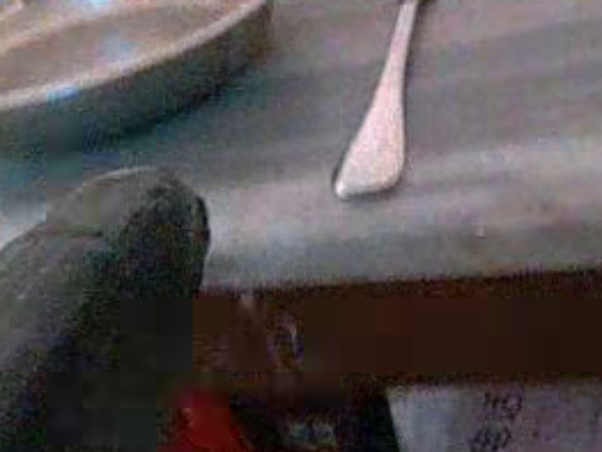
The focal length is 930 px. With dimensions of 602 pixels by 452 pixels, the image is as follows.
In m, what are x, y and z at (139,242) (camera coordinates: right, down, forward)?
(-0.014, 0.001, 0.086)

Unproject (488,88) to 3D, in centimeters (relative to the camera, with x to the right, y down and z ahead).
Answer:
(5.5, -4.1, 27.3)

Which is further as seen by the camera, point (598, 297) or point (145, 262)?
point (598, 297)

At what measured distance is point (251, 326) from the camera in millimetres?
260

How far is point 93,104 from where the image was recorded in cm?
28.4

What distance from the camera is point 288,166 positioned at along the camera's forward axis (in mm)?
262

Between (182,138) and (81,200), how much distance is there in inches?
7.88

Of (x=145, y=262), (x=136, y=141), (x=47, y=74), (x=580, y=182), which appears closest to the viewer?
(x=145, y=262)

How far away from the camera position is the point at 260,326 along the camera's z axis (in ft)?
0.852

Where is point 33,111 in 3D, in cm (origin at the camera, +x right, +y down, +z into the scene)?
(-7.7, -3.4, 28.0)

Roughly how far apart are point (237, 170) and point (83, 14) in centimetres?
14.6

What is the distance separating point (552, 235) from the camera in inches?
8.79

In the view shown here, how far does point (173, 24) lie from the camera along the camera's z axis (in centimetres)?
35.6

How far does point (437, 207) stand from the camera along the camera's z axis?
0.232m

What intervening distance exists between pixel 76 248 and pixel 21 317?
0.033ft

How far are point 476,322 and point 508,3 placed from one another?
0.436 feet

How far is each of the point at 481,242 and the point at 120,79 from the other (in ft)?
0.387

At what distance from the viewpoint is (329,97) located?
0.955 feet

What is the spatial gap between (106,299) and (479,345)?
185mm

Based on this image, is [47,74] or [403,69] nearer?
[403,69]

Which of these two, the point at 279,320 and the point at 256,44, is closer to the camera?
the point at 279,320

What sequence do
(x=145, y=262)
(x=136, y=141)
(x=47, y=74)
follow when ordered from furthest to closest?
(x=47, y=74)
(x=136, y=141)
(x=145, y=262)

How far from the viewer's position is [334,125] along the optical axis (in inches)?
10.89
